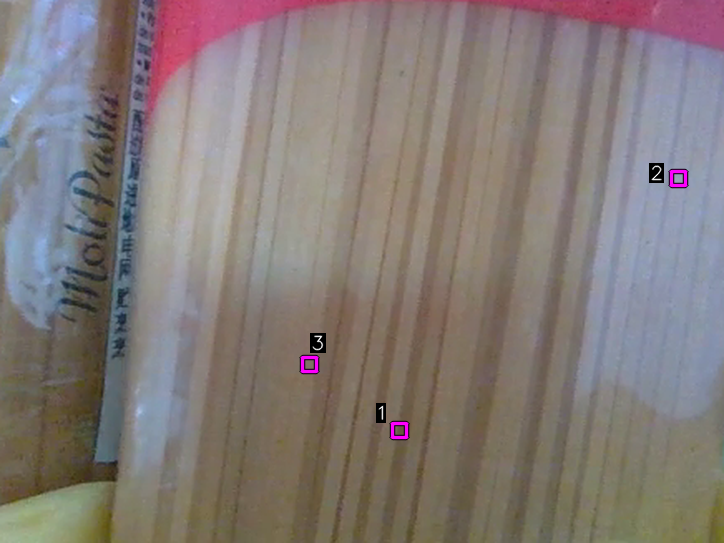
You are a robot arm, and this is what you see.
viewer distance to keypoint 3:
7.0 cm
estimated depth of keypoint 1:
7.0 cm
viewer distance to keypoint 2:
6.8 cm
